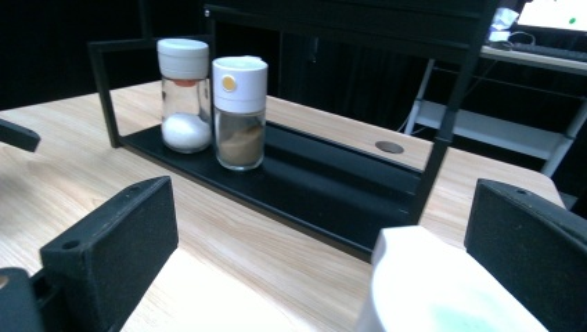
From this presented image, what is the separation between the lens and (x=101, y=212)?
6.9 cm

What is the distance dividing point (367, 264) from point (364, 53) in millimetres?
1981

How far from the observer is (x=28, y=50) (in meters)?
0.792

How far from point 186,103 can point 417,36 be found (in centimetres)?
28.8

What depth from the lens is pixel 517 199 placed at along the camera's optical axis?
7.4 cm

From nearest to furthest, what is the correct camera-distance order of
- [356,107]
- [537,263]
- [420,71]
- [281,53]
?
[537,263], [281,53], [420,71], [356,107]

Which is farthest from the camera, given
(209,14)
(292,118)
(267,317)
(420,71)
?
(420,71)

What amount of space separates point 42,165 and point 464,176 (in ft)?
1.888

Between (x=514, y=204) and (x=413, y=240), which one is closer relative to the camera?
(x=514, y=204)

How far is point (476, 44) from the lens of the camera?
0.233m

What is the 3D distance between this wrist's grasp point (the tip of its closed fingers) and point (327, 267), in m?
0.183

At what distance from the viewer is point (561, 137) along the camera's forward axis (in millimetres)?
1515

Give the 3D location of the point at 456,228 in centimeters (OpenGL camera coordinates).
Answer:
(18.7, -7.2, -34.3)

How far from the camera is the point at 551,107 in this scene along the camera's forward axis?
1.553 meters

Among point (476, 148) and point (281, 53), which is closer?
point (281, 53)

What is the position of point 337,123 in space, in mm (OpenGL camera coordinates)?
(87, 83, -594)

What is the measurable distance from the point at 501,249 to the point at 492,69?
1990mm

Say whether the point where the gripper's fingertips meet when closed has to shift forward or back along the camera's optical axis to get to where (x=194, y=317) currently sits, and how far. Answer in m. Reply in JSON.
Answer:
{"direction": "forward", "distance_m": 0.104}

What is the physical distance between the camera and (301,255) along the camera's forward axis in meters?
0.282

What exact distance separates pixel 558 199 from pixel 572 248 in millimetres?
490

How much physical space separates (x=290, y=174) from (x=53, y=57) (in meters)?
0.876

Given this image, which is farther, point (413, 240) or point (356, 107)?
point (356, 107)

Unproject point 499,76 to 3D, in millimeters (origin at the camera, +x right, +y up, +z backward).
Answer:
(1145, 496, -1659)

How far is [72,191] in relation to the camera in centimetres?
32.5

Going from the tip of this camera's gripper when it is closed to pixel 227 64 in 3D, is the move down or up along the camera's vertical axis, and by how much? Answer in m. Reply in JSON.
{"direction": "up", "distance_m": 0.115}

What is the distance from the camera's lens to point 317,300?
0.241 metres

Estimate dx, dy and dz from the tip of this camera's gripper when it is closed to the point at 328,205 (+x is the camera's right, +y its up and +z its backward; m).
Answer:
(0.031, -0.038, -0.226)
